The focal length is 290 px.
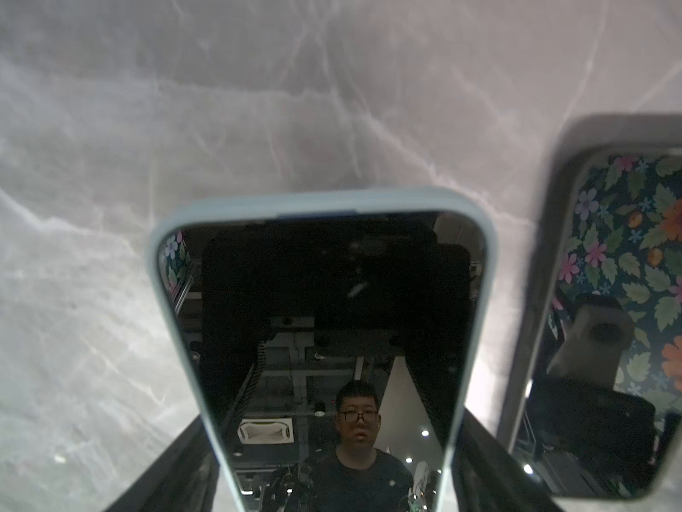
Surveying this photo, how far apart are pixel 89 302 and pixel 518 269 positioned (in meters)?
0.189

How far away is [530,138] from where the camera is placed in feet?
0.343

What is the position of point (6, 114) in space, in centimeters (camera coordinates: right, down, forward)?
(-12.9, -5.1, 10.9)

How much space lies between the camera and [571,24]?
0.095 metres

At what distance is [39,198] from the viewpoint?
0.385 feet

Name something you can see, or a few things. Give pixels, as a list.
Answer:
- pale-blue cased phone [322, 332]

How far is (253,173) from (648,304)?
0.534 ft

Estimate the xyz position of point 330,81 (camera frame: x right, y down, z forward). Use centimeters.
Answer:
(-0.4, -5.9, 10.3)

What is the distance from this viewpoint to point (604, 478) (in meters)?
0.138

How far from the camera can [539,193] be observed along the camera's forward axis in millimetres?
109

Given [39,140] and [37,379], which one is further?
[37,379]

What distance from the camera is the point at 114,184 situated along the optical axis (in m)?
0.115

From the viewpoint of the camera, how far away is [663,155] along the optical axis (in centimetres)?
9.6

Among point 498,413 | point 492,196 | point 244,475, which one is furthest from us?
point 498,413

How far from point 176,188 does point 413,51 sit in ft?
0.333

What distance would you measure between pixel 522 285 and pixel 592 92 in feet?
0.223

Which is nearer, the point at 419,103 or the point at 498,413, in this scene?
the point at 419,103

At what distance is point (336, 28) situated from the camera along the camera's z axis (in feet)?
0.325
